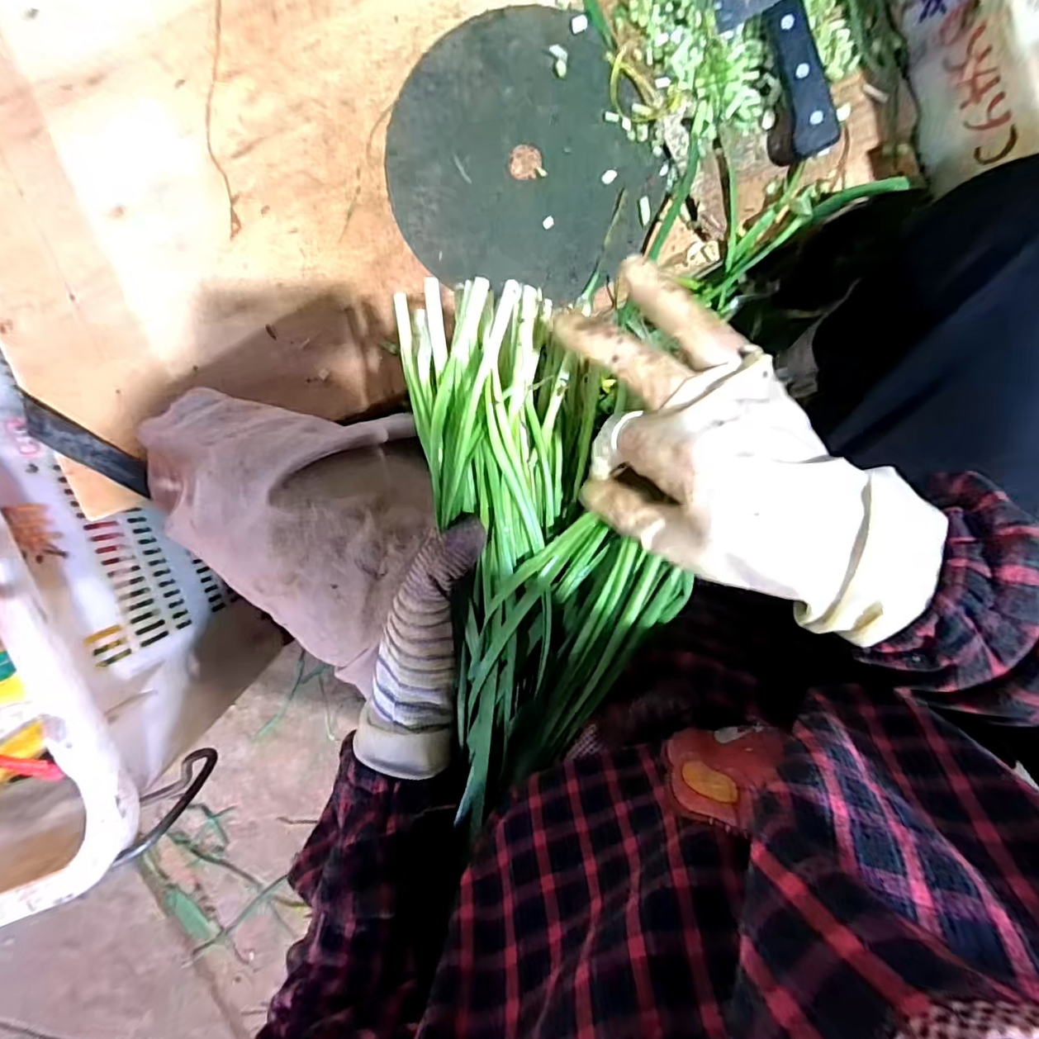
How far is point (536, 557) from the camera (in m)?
0.262
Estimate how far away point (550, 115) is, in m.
0.401
